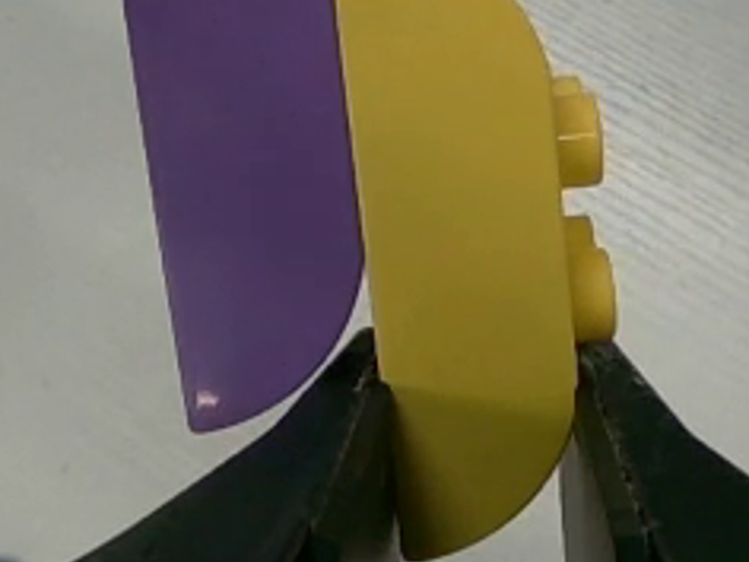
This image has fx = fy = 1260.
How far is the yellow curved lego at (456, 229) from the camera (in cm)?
12.0
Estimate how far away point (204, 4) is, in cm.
11.6
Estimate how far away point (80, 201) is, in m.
0.377
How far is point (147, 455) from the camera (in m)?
0.349
